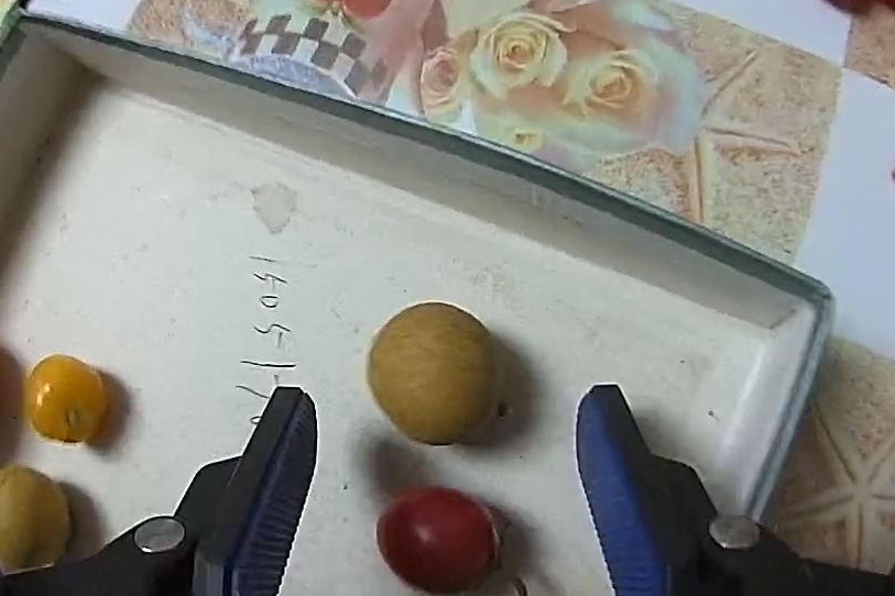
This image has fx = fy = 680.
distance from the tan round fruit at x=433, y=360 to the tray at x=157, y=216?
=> approx 90 mm
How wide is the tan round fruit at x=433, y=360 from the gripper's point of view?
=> I'd put it at 25 mm.
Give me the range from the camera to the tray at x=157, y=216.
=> It's 165 mm away.
